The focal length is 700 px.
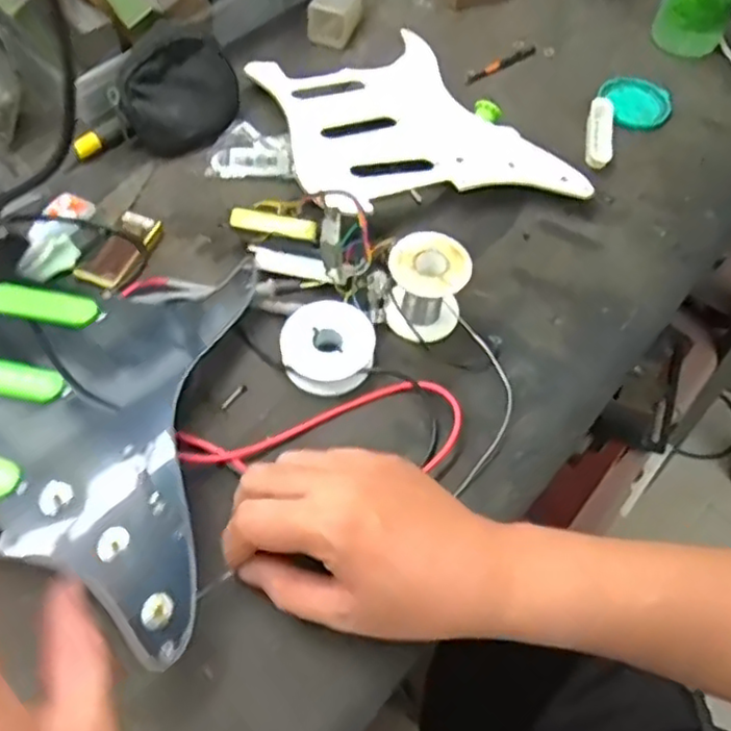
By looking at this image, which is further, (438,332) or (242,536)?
(438,332)

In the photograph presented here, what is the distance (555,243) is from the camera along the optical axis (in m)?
0.553

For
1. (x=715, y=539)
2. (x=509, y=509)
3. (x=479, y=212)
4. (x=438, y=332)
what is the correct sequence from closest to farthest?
(x=509, y=509) → (x=438, y=332) → (x=479, y=212) → (x=715, y=539)

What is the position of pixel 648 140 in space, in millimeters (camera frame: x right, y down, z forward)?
(246, -196, 612)

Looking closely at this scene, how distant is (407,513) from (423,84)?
0.424m

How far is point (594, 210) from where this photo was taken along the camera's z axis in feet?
1.891

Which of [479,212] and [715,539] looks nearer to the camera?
[479,212]

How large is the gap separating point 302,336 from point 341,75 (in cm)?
28.7

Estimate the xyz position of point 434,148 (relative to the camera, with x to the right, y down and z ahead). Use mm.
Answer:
(56, -176, 569)

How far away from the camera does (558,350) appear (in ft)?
1.655

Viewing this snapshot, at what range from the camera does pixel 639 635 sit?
1.205 feet

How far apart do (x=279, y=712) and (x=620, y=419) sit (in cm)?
59.8

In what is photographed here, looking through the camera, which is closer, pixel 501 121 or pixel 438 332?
pixel 438 332

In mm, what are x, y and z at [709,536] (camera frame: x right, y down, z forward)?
(608, 303, 1244)

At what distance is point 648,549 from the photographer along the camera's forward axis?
1.276 feet

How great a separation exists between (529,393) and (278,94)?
332mm

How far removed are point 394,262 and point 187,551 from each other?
0.220m

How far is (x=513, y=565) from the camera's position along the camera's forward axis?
0.366 m

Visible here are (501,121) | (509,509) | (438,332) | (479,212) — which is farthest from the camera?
(501,121)

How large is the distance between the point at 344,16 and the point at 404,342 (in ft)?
1.119

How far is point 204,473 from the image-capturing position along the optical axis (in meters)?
0.440

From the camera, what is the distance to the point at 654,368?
2.908ft

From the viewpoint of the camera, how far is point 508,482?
1.481 feet
